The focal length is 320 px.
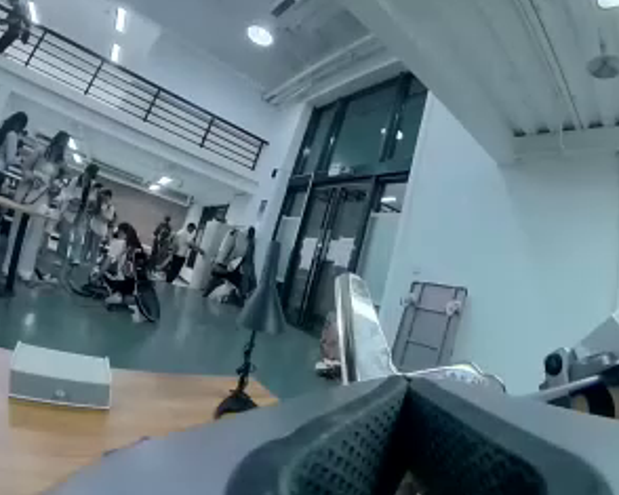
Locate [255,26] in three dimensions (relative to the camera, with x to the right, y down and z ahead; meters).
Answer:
(-1.029, -3.454, 4.546)

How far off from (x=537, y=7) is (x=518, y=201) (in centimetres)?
166.7

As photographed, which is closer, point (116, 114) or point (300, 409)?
point (300, 409)

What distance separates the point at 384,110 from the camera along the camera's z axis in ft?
15.016

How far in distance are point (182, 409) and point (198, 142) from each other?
222.18 inches

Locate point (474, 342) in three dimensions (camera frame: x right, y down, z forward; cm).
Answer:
(135.6, 83.8, 239.0)

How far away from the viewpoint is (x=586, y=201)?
1896 millimetres

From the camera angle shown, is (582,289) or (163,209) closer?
(582,289)

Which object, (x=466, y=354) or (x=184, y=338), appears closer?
(x=466, y=354)

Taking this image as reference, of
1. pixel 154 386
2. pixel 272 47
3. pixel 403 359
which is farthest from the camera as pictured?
pixel 272 47

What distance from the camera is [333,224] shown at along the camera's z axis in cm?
479.5

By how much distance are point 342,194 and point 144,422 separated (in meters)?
4.366

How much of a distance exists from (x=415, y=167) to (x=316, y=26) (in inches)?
109.58

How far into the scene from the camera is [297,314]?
15.843 ft

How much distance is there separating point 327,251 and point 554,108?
350.5 cm

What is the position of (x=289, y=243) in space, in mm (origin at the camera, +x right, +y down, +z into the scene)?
(-341, -70, 5499)

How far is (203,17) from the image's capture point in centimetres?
458.5

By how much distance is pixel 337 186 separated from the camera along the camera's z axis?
4.903 m

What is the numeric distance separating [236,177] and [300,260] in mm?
2147

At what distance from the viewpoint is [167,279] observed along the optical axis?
5.797 m

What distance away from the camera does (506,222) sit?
2422 millimetres

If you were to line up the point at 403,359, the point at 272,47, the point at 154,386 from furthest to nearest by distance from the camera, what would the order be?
the point at 272,47 > the point at 403,359 > the point at 154,386

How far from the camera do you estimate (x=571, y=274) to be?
74.41 inches
